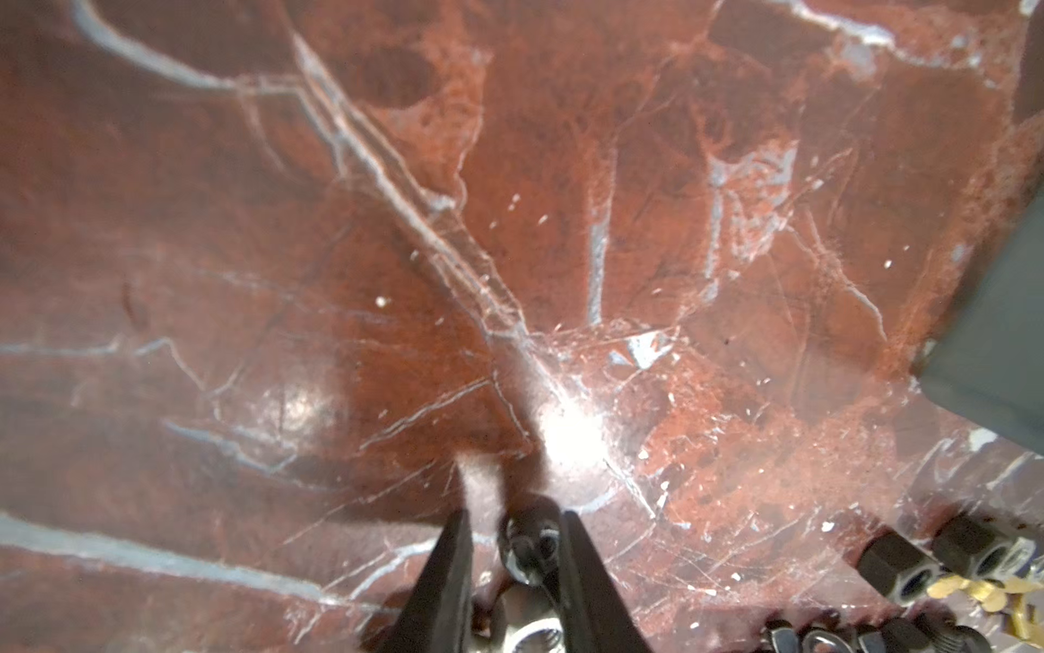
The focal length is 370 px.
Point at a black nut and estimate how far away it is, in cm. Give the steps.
Position in the image: (897, 567)
Endpoints: (878, 591), (915, 546)
Size in the image = √((915 − 878)² + (591 − 546)²) = 58 px
True size ≈ 2.3 cm
Distance from the camera = focal length × true size ÷ size in the image = 370 × 2.3 ÷ 58 = 14.7 cm
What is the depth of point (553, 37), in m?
0.068
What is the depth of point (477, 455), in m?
0.095
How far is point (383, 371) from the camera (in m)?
0.081
